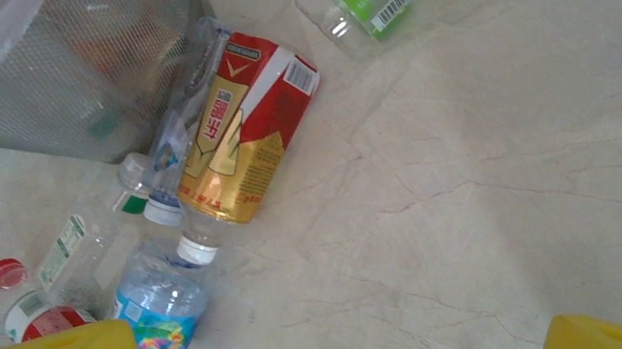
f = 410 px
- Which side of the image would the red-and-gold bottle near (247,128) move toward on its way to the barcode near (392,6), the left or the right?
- Right
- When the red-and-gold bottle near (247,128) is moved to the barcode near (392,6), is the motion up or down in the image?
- Up
